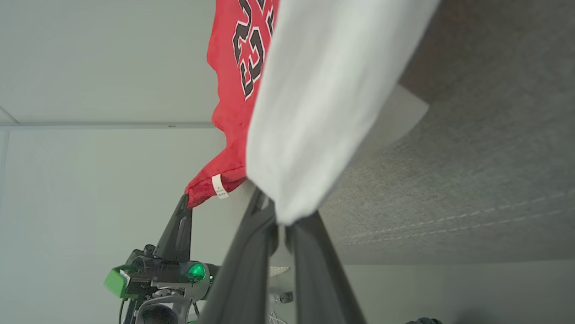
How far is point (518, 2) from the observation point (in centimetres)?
8.1

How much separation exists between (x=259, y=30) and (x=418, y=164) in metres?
0.178

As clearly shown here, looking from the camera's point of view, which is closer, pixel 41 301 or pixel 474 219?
pixel 474 219

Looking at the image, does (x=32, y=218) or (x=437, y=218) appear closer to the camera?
(x=437, y=218)

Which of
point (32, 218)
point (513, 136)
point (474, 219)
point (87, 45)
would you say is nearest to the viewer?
point (513, 136)

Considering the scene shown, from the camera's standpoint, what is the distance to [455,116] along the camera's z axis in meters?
0.112

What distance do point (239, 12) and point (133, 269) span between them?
0.307 m

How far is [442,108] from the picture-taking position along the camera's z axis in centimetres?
11.5

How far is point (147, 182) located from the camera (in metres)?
1.238

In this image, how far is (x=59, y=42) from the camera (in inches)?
31.13

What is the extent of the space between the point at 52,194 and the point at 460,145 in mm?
1453

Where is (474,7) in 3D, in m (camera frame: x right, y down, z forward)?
(0.063, -0.052, 0.091)

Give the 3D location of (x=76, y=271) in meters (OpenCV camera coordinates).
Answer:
(-0.867, 0.454, 1.064)

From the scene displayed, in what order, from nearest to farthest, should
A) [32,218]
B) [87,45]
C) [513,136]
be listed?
[513,136], [87,45], [32,218]

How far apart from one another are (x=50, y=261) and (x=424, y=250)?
140.9 cm

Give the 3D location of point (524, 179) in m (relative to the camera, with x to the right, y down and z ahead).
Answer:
(0.088, 0.007, 0.104)

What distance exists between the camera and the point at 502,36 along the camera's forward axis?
0.088m

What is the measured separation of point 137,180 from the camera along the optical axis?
1.219m

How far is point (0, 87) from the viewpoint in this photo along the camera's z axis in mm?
908

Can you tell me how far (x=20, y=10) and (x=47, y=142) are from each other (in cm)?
64.0

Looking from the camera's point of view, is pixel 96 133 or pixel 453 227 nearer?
pixel 453 227

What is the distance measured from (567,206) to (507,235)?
0.031m

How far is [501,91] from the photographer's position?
96 millimetres
